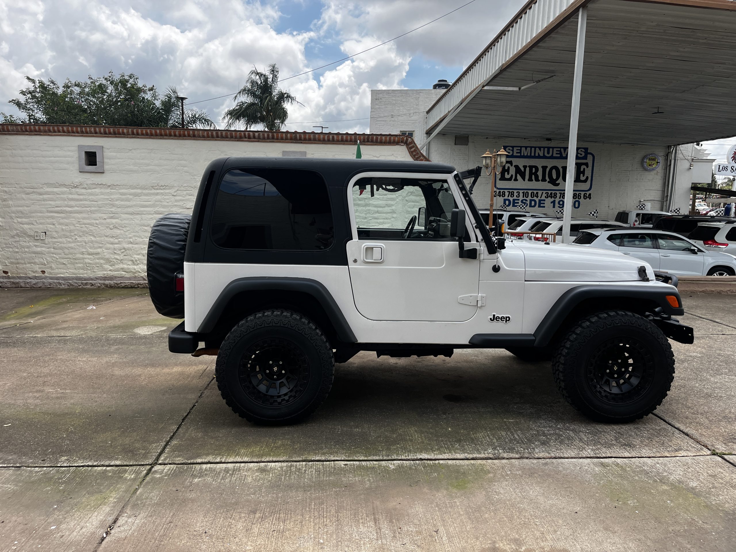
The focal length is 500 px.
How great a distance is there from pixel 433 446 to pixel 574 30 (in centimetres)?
822

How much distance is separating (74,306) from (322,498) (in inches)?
291

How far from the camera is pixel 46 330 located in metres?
6.85

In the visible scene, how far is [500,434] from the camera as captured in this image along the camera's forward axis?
147 inches

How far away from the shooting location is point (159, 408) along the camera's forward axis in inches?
165

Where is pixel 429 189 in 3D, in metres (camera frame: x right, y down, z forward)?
(0.46, -0.66, 3.79)

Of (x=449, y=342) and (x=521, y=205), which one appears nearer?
(x=449, y=342)

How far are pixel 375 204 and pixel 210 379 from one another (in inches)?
98.0

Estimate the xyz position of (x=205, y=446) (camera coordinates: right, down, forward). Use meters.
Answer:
(-1.13, 1.19, 3.50)

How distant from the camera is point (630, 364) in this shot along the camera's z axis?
12.6ft

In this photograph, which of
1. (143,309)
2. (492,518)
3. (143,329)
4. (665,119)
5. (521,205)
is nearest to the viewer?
(492,518)

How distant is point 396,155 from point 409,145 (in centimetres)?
32

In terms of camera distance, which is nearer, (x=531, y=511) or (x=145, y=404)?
(x=531, y=511)

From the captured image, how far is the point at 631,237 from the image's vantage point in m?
10.2

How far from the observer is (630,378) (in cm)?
383

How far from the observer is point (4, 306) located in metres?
8.66

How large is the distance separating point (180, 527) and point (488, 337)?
93.6 inches

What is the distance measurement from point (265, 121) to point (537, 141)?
16908 mm

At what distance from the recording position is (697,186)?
21.3m

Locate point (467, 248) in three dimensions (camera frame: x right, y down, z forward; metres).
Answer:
(0.73, -0.20, 3.70)

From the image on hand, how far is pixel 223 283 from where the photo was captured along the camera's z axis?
366 centimetres

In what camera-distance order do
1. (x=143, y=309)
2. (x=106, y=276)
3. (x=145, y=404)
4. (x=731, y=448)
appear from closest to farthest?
(x=731, y=448) < (x=145, y=404) < (x=143, y=309) < (x=106, y=276)

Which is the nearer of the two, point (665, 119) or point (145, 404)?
point (145, 404)
